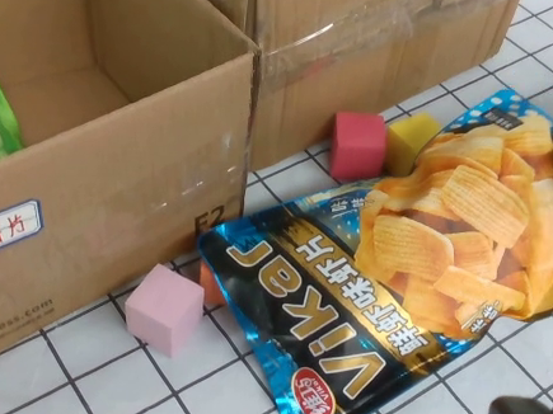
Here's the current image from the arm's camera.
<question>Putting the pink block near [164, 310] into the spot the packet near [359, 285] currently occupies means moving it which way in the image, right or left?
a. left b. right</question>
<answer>b.</answer>
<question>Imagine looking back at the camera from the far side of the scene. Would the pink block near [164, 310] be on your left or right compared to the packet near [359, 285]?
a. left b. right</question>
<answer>b.</answer>
